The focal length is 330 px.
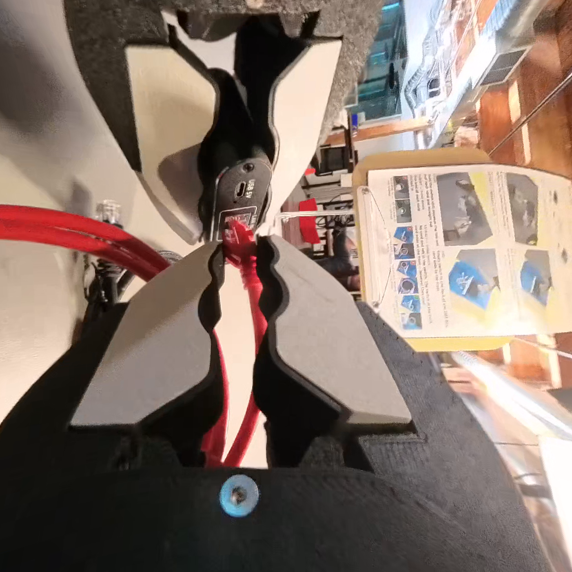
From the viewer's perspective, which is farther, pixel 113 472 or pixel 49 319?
pixel 49 319

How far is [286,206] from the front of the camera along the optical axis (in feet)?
5.635

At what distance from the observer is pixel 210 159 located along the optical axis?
0.118 meters

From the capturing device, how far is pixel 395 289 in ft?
1.851

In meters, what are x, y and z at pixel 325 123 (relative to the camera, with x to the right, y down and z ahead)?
(0.015, -0.066, 0.132)

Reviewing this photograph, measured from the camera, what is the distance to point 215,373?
0.073 metres

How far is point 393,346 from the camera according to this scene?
0.280 feet

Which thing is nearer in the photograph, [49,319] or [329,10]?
[329,10]

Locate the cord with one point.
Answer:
[250,283]

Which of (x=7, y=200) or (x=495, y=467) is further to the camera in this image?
(x=7, y=200)

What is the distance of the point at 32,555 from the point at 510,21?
4.744 meters

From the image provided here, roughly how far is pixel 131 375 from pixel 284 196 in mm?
109

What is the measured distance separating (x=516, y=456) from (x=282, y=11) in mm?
5145

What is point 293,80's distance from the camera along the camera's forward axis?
4.34 inches

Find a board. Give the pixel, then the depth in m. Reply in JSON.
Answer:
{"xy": [469, 258], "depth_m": 0.572}

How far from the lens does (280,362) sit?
0.076 meters

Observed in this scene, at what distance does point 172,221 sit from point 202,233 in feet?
0.049

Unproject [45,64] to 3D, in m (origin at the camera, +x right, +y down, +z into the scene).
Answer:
(-0.113, -0.104, 0.135)

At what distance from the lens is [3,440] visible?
0.185 feet
